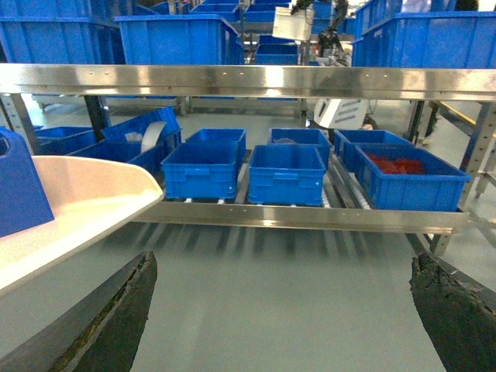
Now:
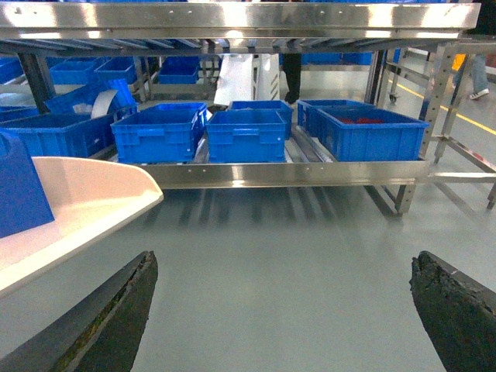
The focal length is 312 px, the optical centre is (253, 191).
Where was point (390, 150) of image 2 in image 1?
[428, 200]
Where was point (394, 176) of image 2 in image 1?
[431, 225]
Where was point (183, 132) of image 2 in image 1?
[226, 172]
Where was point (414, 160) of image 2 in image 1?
[452, 210]
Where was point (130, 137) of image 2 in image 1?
[178, 175]
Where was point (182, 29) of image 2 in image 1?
[234, 88]
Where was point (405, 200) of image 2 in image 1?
[441, 244]
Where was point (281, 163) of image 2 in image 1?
[318, 207]
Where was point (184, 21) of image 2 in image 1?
[236, 81]
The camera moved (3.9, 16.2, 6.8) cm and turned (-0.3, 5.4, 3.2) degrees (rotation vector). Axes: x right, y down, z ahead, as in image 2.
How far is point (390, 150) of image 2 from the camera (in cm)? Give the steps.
Same point in image 1: (428, 200)
Lens distortion: small
With the camera's turn undone = (428, 200) rotated by (0.3, -5.4, -3.2) degrees = (391, 189)
Shift in y = 189 - 150 = 39 px
Pixels from centre = 189 - 191 = -2 px
Depth = (focal length * move down - pixels from centre * move ahead) / shift = (312 * 16.2 - (-2) * 6.8) / 39 = (5054.4 - (-13.6)) / 39 = 5068 / 39 = 129.9 cm
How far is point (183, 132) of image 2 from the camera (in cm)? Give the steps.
Same point in image 1: (226, 172)
Lens distortion: small
With the camera's turn undone = (226, 172) rotated by (0.3, -5.4, -3.2) degrees = (195, 172)
Shift in y = 172 - 132 = 40 px
Pixels from centre = 172 - 191 = -19 px
Depth = (focal length * move down - pixels from centre * move ahead) / shift = (312 * 16.2 - (-19) * 6.8) / 40 = (5054.4 - (-129.2)) / 40 = 5183.6 / 40 = 129.6 cm
